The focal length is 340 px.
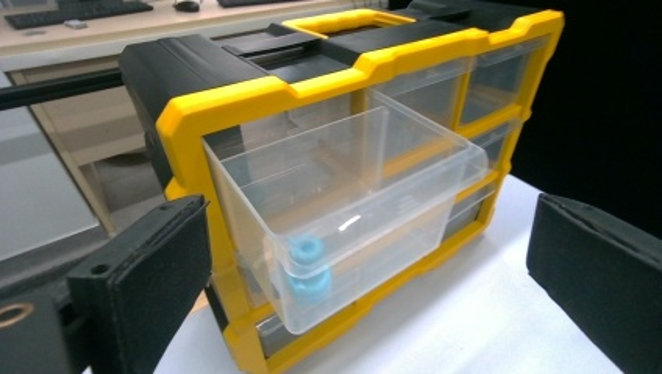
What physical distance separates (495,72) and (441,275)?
268 millimetres

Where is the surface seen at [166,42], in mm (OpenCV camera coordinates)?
(-128, -113, 262)

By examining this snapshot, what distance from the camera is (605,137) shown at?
82.8 cm

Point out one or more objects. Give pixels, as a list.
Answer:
- pulled-out drawer (344, 211)

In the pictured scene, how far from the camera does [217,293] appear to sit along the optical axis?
0.26 meters

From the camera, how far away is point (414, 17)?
1.113ft

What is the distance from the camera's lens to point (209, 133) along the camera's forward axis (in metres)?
0.18

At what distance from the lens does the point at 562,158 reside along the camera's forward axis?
92.7cm

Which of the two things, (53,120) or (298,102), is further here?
(53,120)

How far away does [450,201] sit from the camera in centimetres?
19.6

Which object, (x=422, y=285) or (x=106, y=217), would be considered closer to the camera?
(x=422, y=285)

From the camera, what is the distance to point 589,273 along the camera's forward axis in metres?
0.07

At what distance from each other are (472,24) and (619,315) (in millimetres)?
344

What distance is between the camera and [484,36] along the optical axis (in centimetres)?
27.8

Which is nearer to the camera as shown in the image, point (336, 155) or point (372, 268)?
point (372, 268)

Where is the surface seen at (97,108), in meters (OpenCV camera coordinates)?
(-0.815, -0.276, 1.172)

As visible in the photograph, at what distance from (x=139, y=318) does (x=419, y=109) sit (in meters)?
0.27

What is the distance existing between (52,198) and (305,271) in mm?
1480
